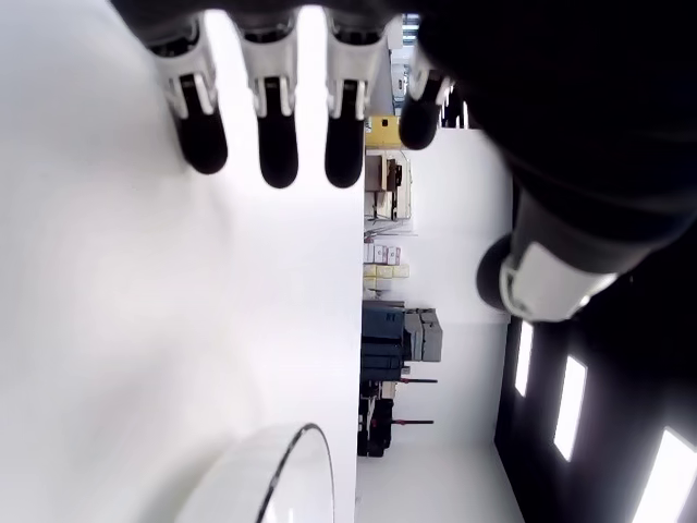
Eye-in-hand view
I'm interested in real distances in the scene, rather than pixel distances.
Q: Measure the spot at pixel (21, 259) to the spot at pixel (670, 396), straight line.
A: 276.1 centimeters
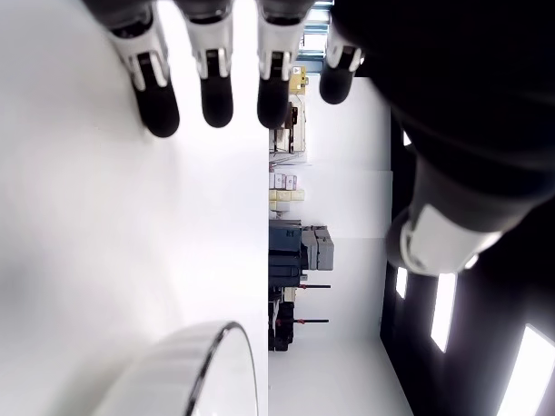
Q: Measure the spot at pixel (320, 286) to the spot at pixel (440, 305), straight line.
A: 148.3 centimeters
